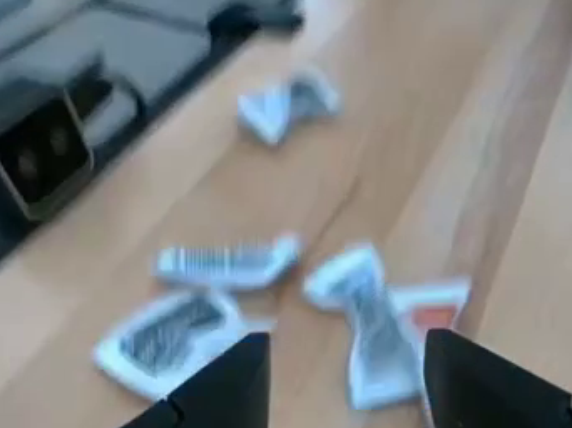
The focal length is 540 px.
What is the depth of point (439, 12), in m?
0.363
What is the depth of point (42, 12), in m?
2.135
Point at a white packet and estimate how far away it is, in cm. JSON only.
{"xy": [188, 325], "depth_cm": 19.6}
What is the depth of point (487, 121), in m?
0.282
